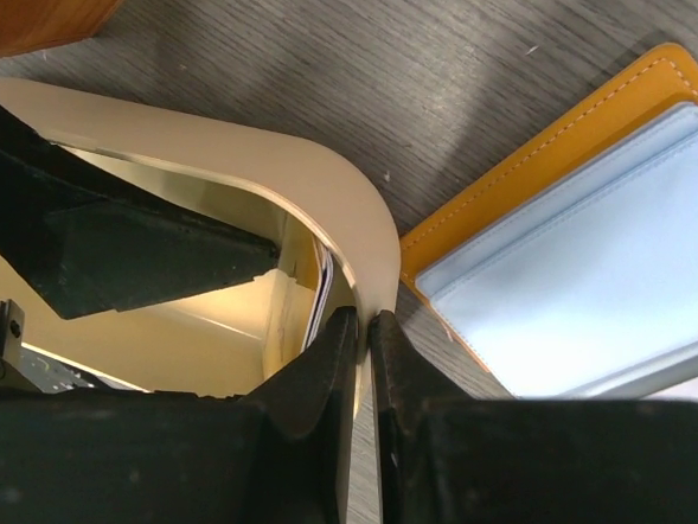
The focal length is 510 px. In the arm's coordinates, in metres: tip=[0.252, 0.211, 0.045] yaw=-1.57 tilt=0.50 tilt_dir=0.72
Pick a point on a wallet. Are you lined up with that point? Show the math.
Wallet: at (631, 269)
Spot straight below the gripper: (395, 266)
Offset right in the image ≈ 0.071 m
Offset up in the image ≈ 0.017 m
Image right, in the arm's axes = (cos(yaw), sin(yaw)) = (cos(-1.57), sin(-1.57)) = (0.001, -1.000)
Image up, in the arm's axes = (-sin(yaw), cos(yaw)) = (1.000, 0.001)
Move = offset right × image right + offset up × image up = 0.071 × (0.001, -1.000) + 0.017 × (1.000, 0.001) = (0.017, -0.071) m
New position = tip + move = (0.252, 0.211) + (0.017, -0.071) = (0.269, 0.140) m
Distance to move = √(0.017² + (-0.071)²) = 0.073 m
Lined up (within 0.02 m)? 0.073 ≥ 0.02, so no
